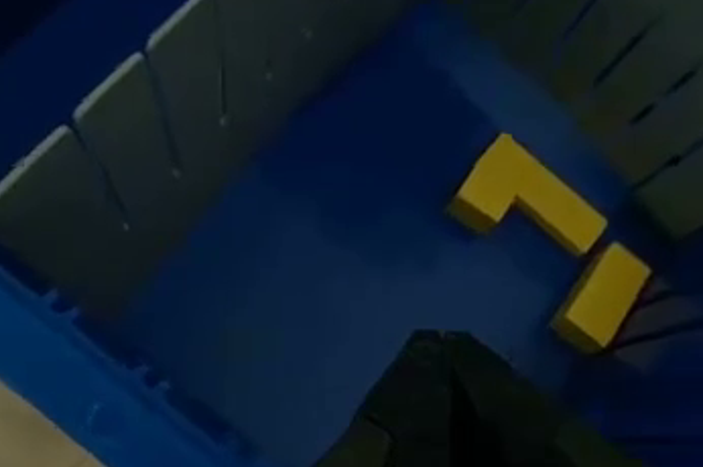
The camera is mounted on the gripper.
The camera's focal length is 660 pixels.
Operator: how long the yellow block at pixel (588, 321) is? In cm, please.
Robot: Estimated 5.4 cm.
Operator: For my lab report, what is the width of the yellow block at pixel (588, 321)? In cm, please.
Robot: 2.9 cm wide.
